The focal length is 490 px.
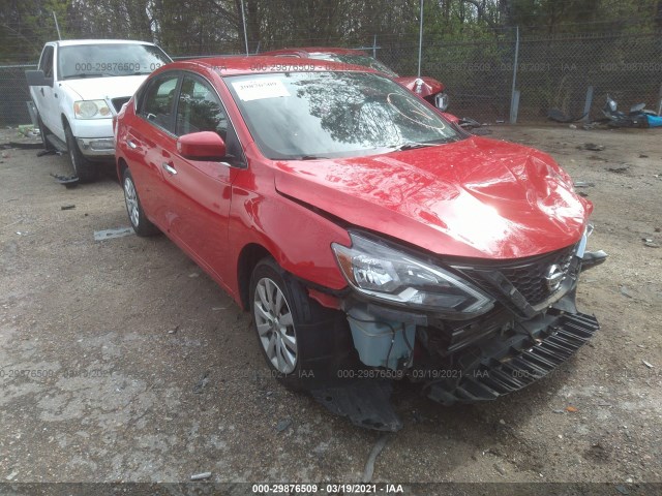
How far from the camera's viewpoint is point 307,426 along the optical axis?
8.17 feet

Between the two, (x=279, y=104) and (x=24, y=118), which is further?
(x=24, y=118)

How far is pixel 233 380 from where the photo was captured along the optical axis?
2863 mm

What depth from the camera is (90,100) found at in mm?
6613

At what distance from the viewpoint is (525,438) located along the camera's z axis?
2.36m

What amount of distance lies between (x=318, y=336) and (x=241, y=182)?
987mm

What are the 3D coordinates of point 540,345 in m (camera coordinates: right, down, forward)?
(1.09, 0.51, 2.56)

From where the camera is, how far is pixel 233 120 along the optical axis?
2934 mm

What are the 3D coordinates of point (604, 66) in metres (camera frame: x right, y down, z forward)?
(6.20, -4.12, 11.12)

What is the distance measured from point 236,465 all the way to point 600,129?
36.6 ft

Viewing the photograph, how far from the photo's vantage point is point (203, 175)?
3.11 m

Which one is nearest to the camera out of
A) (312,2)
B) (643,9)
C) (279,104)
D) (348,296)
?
(348,296)

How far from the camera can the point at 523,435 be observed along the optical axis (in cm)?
238

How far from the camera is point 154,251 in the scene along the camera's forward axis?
15.6ft

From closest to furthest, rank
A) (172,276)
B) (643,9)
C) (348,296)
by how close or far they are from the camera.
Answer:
(348,296)
(172,276)
(643,9)

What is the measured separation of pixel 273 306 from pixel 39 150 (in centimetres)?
998

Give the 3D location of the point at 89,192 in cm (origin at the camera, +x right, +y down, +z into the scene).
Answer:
(-340, -78, 690)

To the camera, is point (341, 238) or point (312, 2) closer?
point (341, 238)

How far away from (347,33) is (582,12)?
19.0 ft

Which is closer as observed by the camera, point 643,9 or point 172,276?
point 172,276

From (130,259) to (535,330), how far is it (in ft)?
11.8

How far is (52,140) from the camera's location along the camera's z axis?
8422 millimetres

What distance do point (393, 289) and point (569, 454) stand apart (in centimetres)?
118
